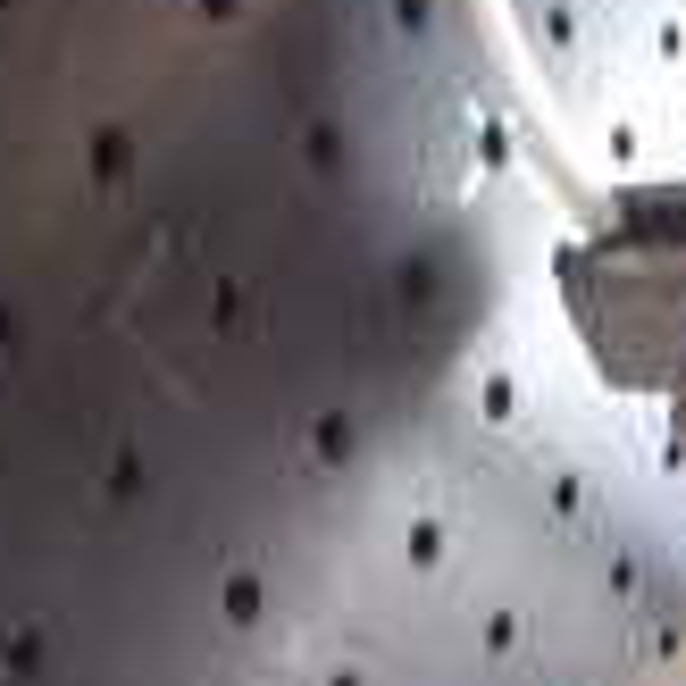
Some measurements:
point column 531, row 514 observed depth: 168 mm
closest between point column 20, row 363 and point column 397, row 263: point column 20, row 363
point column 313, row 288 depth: 140 mm
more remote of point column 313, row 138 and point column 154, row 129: point column 313, row 138
